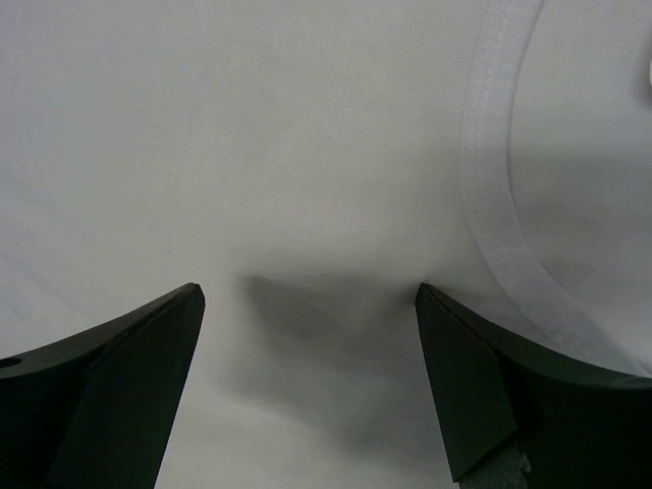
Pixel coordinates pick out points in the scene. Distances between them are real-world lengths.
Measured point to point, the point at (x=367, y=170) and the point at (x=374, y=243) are 1.1 in apart.
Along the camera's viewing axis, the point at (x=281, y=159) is 6.0 in out.
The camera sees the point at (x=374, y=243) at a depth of 5.9 in.
